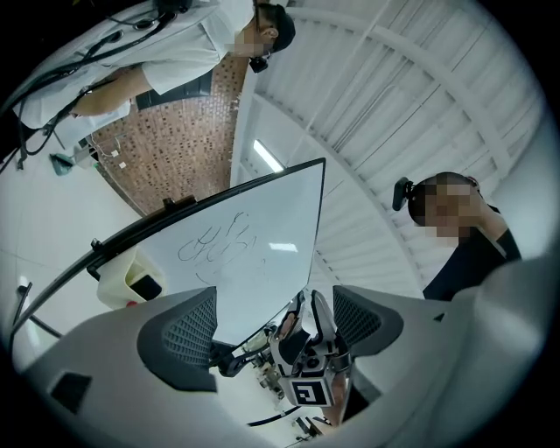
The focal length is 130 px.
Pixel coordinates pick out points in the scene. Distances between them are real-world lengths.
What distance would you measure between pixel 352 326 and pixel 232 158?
3461 mm

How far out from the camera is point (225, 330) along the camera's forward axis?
584 millimetres

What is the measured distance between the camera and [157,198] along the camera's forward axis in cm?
217.1

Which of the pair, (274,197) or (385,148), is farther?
(385,148)

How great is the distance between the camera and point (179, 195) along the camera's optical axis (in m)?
2.625

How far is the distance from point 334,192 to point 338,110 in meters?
1.133

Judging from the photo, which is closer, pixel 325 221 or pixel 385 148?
pixel 385 148

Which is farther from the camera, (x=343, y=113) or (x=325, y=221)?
(x=325, y=221)

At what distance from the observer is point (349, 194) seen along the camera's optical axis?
174.3 cm

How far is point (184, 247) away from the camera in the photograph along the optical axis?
29.3 centimetres

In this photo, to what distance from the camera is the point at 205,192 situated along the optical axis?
3.195 meters

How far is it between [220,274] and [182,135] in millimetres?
2391

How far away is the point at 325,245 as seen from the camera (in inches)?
103.12

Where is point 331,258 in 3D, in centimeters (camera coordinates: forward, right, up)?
(265.6, 113.5, -82.1)

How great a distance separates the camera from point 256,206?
1.349 ft

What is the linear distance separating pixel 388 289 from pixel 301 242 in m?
2.427

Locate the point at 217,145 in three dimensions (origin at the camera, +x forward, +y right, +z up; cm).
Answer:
(231.4, -122.3, 150.7)
